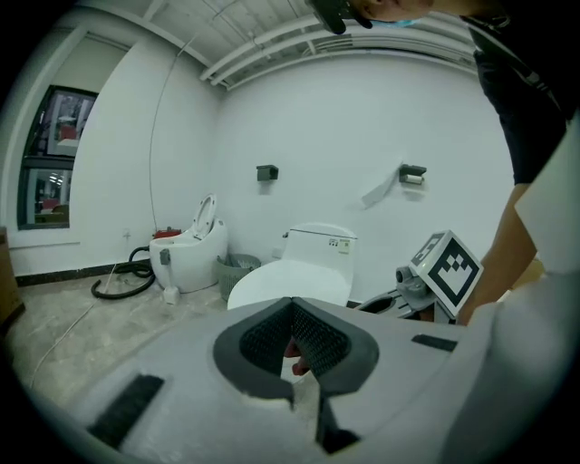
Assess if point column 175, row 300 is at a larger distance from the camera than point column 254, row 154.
No
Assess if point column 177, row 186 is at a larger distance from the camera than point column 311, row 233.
Yes
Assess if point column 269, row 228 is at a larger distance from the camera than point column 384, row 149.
Yes
